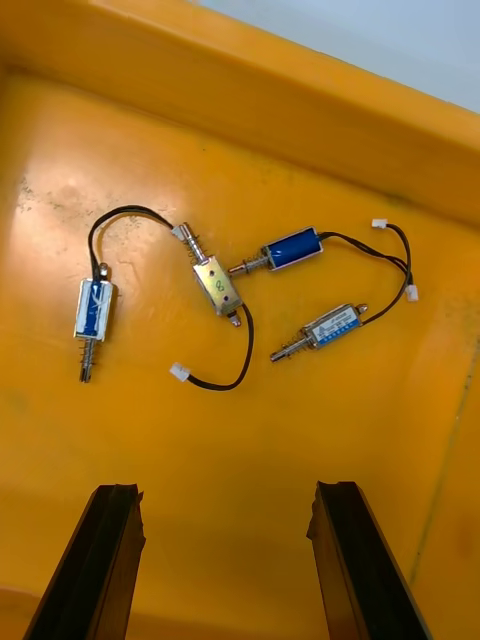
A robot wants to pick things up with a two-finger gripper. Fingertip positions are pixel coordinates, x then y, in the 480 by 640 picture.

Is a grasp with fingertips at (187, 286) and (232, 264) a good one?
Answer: Yes

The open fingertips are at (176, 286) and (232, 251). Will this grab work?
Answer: Yes

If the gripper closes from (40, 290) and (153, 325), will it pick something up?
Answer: Yes

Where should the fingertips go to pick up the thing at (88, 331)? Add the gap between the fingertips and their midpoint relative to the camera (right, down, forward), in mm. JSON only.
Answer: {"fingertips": [[57, 326], [130, 337]], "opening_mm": 38, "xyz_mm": [-72, 11, 207]}

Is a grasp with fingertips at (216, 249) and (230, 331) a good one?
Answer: No

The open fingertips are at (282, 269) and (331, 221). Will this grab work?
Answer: No

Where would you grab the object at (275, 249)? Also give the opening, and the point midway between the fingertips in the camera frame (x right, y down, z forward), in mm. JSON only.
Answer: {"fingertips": [[302, 210], [311, 280]], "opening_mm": 40, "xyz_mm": [43, -37, 221]}

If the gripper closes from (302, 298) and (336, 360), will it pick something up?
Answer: Yes

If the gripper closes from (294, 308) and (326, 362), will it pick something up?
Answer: Yes

